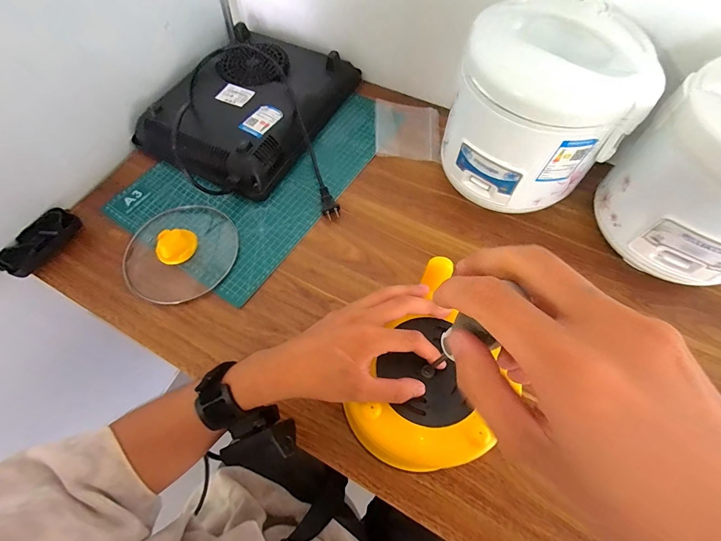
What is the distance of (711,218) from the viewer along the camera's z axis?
37.5cm

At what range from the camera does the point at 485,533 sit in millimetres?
354

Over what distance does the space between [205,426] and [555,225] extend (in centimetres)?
52.2

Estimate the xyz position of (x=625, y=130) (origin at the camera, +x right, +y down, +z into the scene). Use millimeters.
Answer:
(297, -156, 387)

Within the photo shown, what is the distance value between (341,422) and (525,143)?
39.9 cm

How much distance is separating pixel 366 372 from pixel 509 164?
324 mm

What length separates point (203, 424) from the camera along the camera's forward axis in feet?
0.986

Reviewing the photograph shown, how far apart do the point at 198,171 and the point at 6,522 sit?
1.574 feet

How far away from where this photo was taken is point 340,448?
39.3 centimetres

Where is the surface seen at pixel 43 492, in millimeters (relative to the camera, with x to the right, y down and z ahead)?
(-258, 180, 281)

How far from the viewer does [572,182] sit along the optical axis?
0.467m

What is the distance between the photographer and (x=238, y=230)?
53.1 cm

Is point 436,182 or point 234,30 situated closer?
point 436,182

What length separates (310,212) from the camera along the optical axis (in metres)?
0.541

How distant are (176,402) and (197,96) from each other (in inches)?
20.21

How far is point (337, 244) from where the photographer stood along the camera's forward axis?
1.684ft

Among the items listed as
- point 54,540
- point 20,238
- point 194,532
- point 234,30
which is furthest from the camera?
point 234,30

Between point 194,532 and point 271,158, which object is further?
point 271,158

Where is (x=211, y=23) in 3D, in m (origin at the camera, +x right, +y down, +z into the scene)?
(-0.295, -0.491, 0.687)

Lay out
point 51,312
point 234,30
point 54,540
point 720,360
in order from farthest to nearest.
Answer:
1. point 234,30
2. point 51,312
3. point 720,360
4. point 54,540

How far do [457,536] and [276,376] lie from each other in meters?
0.261

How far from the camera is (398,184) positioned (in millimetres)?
565

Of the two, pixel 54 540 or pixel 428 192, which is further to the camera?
pixel 428 192
